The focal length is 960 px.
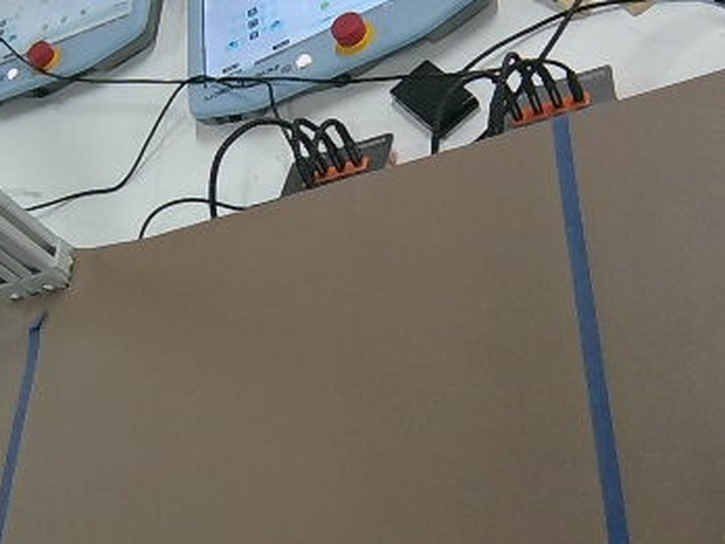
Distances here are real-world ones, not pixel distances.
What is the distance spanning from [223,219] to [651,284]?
0.992 ft

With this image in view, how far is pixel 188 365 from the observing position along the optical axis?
0.631 m

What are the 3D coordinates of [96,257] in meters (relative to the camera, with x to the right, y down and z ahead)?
(-0.201, -0.011, 0.718)

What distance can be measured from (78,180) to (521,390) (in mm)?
589

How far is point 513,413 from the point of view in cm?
52.1

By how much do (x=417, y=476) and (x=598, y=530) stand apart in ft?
0.328

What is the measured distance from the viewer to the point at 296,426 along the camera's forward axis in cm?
57.3

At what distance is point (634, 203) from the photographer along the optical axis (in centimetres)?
55.4

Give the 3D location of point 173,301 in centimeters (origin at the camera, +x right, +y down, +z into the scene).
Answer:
(-13.2, 2.0, 66.6)

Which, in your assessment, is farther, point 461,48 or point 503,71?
point 461,48

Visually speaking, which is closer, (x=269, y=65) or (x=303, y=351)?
(x=303, y=351)

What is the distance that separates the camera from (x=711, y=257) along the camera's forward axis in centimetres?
51.9

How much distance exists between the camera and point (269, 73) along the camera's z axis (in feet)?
2.828

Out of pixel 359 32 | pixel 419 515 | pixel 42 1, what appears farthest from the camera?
pixel 42 1

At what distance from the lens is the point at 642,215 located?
54.9cm

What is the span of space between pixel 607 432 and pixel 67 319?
0.402m

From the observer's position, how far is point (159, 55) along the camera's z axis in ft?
3.303

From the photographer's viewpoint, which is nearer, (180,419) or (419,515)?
(419,515)

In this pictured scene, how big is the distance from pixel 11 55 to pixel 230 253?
1.859 ft

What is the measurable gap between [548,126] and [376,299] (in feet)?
0.499

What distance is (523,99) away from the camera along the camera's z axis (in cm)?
71.1

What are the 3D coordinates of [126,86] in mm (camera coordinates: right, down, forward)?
(-250, -196, 1002)

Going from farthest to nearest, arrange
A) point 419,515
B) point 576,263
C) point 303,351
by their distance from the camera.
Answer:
point 303,351
point 576,263
point 419,515
